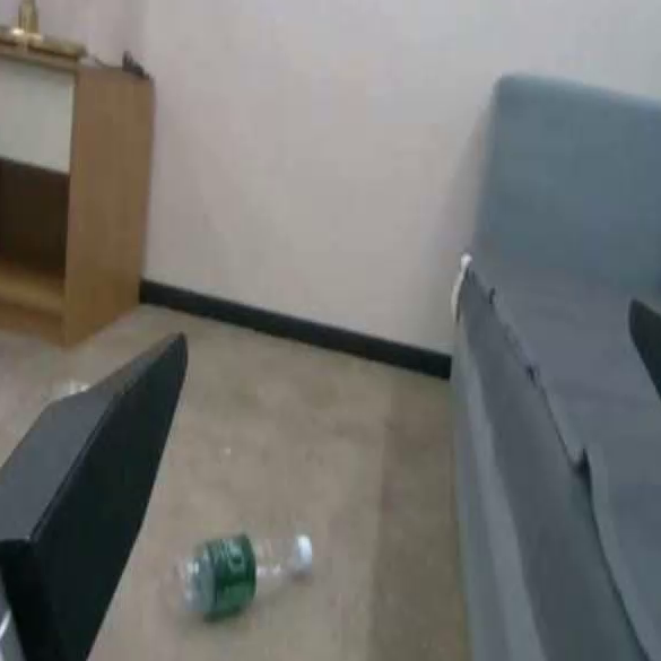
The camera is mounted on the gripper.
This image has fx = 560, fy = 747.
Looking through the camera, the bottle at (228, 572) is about 635 millimeters away.
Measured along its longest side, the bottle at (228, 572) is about 167 millimeters.
